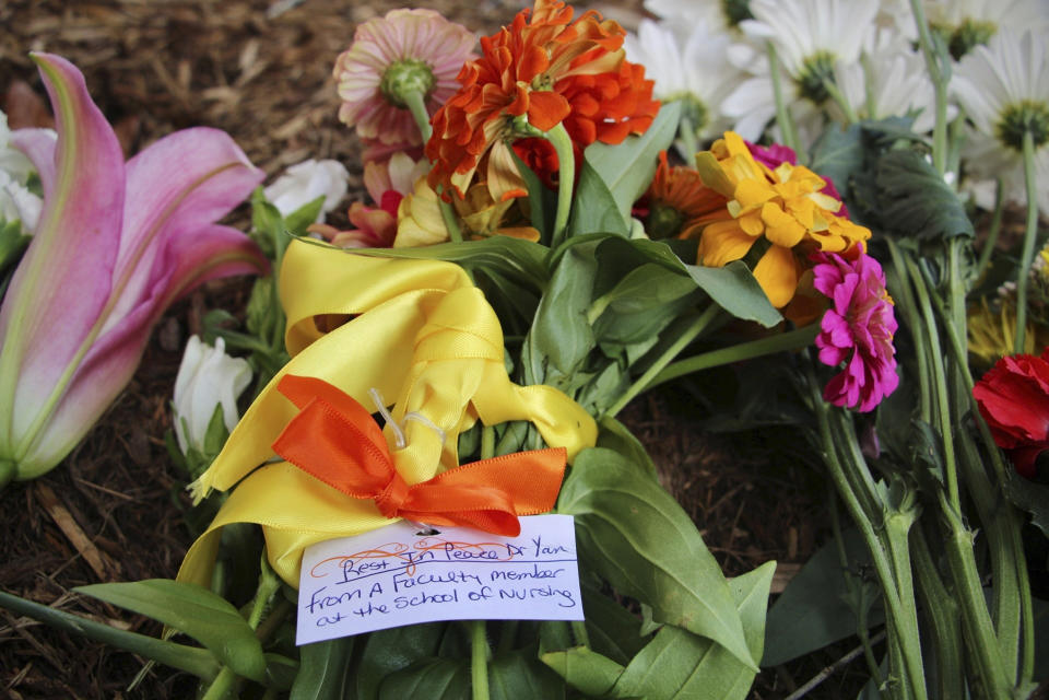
The object referred to as the white handwritten note at (438, 579) is roughly 81 millimeters long.
Measured point to point, the pink lily petal at (137, 329) and the orange ribbon bow at (376, 477) are 152 millimeters apart.
The estimated distance from the white handwritten note at (438, 579) to the yellow ribbon at (358, 357) is 76 millimeters.
Given the white handwritten note at (438, 579) and the pink lily petal at (137, 329), the farther one from the lens is the pink lily petal.
The photo places the orange ribbon bow at (376, 477) at a depth of 347 millimeters.
The estimated length of the orange ribbon bow at (376, 477) is 81 millimeters.
